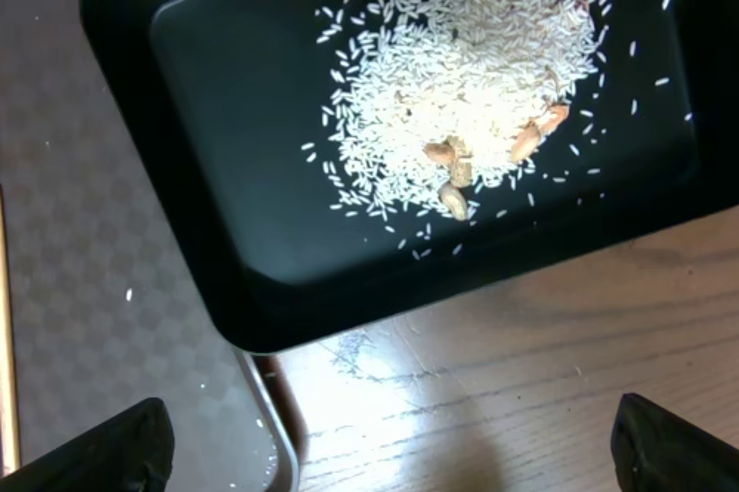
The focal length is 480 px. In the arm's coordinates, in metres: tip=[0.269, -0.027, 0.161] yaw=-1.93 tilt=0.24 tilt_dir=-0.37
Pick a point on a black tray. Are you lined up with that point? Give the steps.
Black tray: pixel (215, 64)
Spot straight below the gripper: (384, 269)
Error right in the picture ≈ -0.085 m
Error up in the picture ≈ 0.106 m
Picture right, in the arm's axes = (cos(yaw), sin(yaw)) = (cos(-1.93), sin(-1.93)) = (-0.352, -0.936)
Picture up, in the arm's axes = (-sin(yaw), cos(yaw)) = (0.936, -0.352)
Move = error right × picture right + error up × picture up = -0.085 × (-0.352, -0.936) + 0.106 × (0.936, -0.352) = (0.129, 0.042) m
Goal = tip + move = (0.269, -0.027) + (0.129, 0.042) = (0.398, 0.015) m
Distance to move = √(0.129² + 0.042²) = 0.136 m
Lined up (within 0.02 m)? 0.136 ≥ 0.02, so no
